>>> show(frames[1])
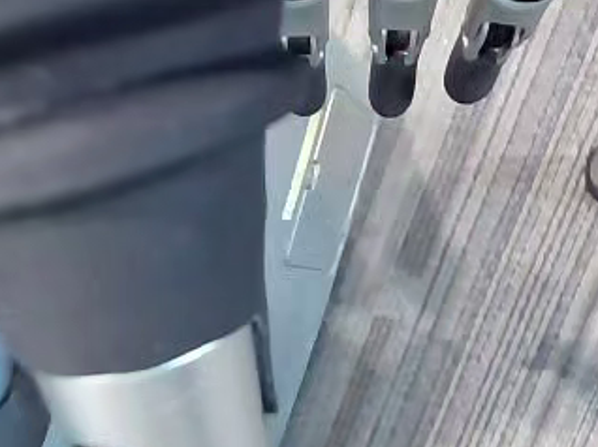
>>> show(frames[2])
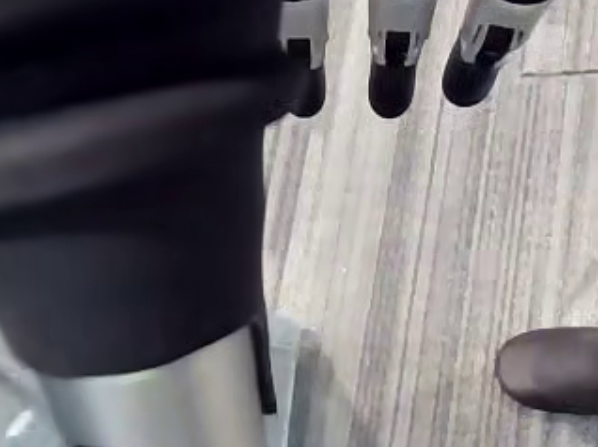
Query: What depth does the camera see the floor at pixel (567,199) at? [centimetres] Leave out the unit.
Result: 52.1
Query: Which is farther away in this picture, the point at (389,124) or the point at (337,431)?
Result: point at (389,124)
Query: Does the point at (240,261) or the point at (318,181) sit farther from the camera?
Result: point at (318,181)
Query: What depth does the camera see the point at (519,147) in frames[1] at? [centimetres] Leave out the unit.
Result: 50.4
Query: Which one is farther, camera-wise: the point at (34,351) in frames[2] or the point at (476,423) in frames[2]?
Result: point at (476,423) in frames[2]
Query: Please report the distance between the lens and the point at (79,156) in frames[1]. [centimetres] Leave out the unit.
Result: 4.6
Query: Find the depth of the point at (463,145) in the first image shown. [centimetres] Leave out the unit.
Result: 52.3
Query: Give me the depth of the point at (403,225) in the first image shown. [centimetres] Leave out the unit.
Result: 53.5
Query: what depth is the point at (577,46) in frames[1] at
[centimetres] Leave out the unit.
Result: 49.6
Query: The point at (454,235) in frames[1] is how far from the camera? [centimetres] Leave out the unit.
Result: 51.6
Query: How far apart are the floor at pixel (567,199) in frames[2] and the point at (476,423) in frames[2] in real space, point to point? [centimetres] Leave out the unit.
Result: 22.0
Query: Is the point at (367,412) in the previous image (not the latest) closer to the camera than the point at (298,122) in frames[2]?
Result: Yes
